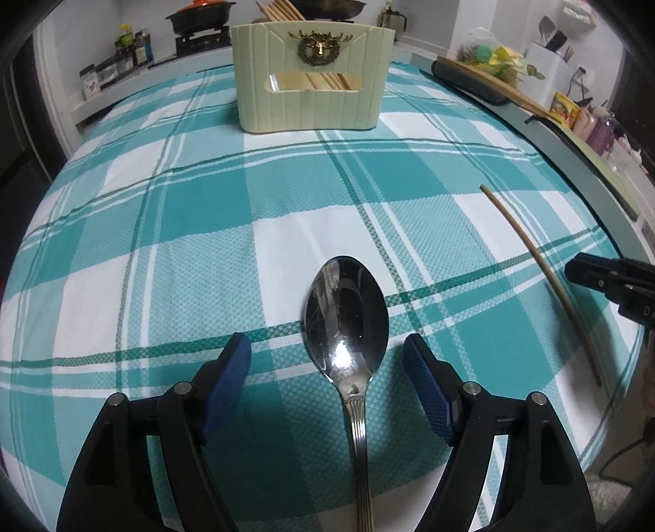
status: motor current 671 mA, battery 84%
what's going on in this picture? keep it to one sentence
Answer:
a black gripper is over a metal spoon on a table with a teal and white checked cloth, with a single stick off to the right and a cream holder with sticks in it at the back.
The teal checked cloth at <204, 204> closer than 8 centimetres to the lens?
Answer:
No.
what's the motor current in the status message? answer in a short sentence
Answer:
the motor current is 671 mA.
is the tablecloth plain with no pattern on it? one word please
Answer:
no
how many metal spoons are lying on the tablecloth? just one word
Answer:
one
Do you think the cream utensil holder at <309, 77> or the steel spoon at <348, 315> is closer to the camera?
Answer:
The steel spoon.
